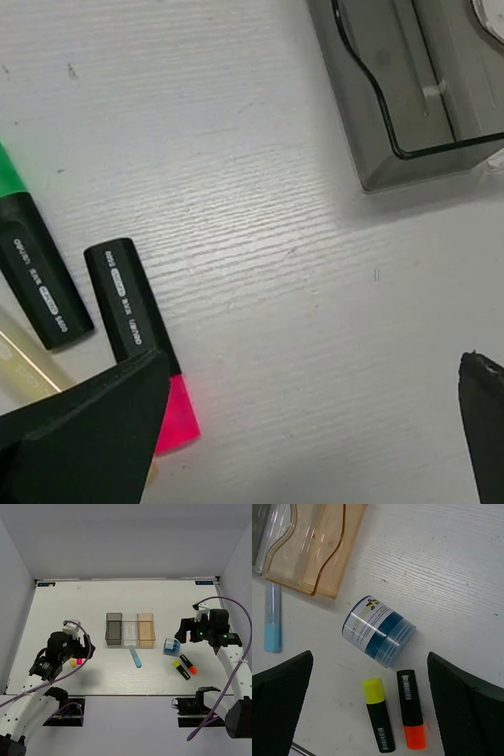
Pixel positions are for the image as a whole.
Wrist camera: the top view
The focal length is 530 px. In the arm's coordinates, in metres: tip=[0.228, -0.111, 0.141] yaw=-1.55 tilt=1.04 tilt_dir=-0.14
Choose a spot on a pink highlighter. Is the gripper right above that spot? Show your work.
Pink highlighter: pixel (141, 334)
Spot straight below the gripper: (256, 369)
Gap right in the image ≈ -0.057 m
Gap up in the image ≈ 0.016 m
Image right, in the arm's axes = (cos(yaw), sin(yaw)) = (cos(-1.55), sin(-1.55)) = (0.021, -1.000)
Image up, in the arm's axes = (-sin(yaw), cos(yaw)) = (1.000, 0.021)
Move = gap right × image right + gap up × image up = -0.057 × (0.021, -1.000) + 0.016 × (1.000, 0.021) = (0.015, 0.057) m
Target = tip + move = (0.228, -0.111) + (0.015, 0.057) = (0.243, -0.054) m
Length of the move = √(0.015² + 0.057²) = 0.059 m
Lined up (within 0.02 m)? 0.059 ≥ 0.02, so no
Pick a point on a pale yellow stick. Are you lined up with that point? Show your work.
Pale yellow stick: pixel (4, 347)
Spot straight below the gripper: (256, 369)
Gap right in the image ≈ -0.118 m
Gap up in the image ≈ 0.009 m
Image right, in the arm's axes = (cos(yaw), sin(yaw)) = (cos(-1.55), sin(-1.55)) = (0.021, -1.000)
Image up, in the arm's axes = (-sin(yaw), cos(yaw)) = (1.000, 0.021)
Move = gap right × image right + gap up × image up = -0.118 × (0.021, -1.000) + 0.009 × (1.000, 0.021) = (0.007, 0.118) m
Target = tip + move = (0.228, -0.111) + (0.007, 0.118) = (0.235, 0.007) m
Length of the move = √(0.007² + 0.118²) = 0.118 m
Lined up (within 0.02 m)? 0.118 ≥ 0.02, so no
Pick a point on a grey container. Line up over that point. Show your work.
Grey container: pixel (433, 78)
Spot straight below the gripper: (256, 369)
Gap right in the image ≈ 0.102 m
Gap up in the image ≈ 0.173 m
Image right, in the arm's axes = (cos(yaw), sin(yaw)) = (cos(-1.55), sin(-1.55)) = (0.021, -1.000)
Image up, in the arm's axes = (-sin(yaw), cos(yaw)) = (1.000, 0.021)
Move = gap right × image right + gap up × image up = 0.102 × (0.021, -1.000) + 0.173 × (1.000, 0.021) = (0.175, -0.098) m
Target = tip + move = (0.228, -0.111) + (0.175, -0.098) = (0.403, -0.209) m
Length of the move = √(0.175² + (-0.098)²) = 0.201 m
Lined up already (within 0.02 m)? 0.201 ≥ 0.02, so no
